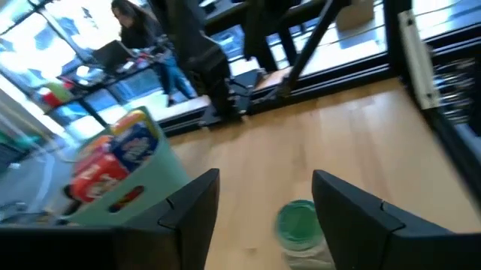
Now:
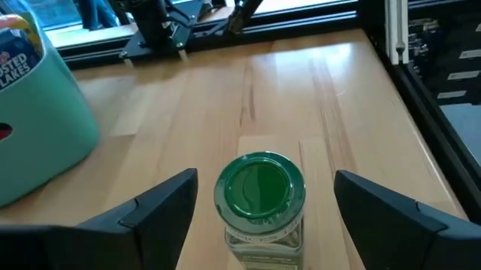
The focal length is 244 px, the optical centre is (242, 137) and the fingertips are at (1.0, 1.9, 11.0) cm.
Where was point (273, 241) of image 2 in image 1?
[310, 256]
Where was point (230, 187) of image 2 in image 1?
[282, 222]
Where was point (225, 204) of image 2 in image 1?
[278, 232]
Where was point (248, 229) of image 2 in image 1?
[292, 247]
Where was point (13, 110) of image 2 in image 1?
[147, 177]
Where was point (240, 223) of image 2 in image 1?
[287, 244]
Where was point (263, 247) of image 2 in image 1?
[307, 262]
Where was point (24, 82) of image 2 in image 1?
[154, 161]
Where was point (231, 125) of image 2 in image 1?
[287, 174]
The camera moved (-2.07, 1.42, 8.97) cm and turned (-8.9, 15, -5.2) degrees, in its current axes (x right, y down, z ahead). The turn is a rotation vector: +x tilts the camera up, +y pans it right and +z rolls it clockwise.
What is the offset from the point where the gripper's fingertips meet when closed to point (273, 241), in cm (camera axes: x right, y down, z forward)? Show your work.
In image 1: (310, 256)
Lens distortion: small
Corrected for the turn = (310, 256) rotated by (8.9, -15, 5.2) degrees = (234, 211)
Shift in x = 234 - 273 = -39 px
Pixels from centre = 234 - 242 = -8 px
Depth = (focal length · move right - pixels from centre · move ahead) / shift = (244 · (-2.07) - (-8) · 8.97) / (-39) = (-505.08 - (-71.76)) / (-39) = -433.32 / (-39) = 11.1 cm
Right of the camera = (x - centre x) · depth / focal length = (273 - 242) · 11.1 / 244 = 1.4 cm
Down from the camera = (y - centre y) · depth / focal length = (241 - 137) · 11.1 / 244 = 4.7 cm
From the fingertips = (right, down, depth) - fingertips = (1.4, 4.7, 11.1) - (1.0, 1.9, 11.0) = (0.4, 2.8, 0.1) cm
If I closed now, would that point be between the fingertips? no
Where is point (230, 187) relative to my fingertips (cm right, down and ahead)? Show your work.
In image 1: (282, 222)
Lens distortion: small
Corrected for the turn = (282, 222) rotated by (8.9, -15, 5.2) degrees = (211, 181)
Shift in x = 211 - 230 = -19 px
Pixels from centre = 211 - 242 = -31 px
Depth = (focal length · move right - pixels from centre · move ahead) / shift = (244 · (-2.07) - (-31) · 8.97) / (-19) = (-505.08 - (-278.07)) / (-19) = -227.01 / (-19) = 11.9 cm
Right of the camera = (x - centre x) · depth / focal length = (230 - 242) · 11.9 / 244 = -0.6 cm
Down from the camera = (y - centre y) · depth / focal length = (187 - 137) · 11.9 / 244 = 2.4 cm
From the fingertips = (right, down, depth) - fingertips = (-0.6, 2.4, 11.9) - (1.0, 1.9, 11.0) = (-1.6, 0.5, 0.9) cm
If I closed now, would that point be between the fingertips? maybe
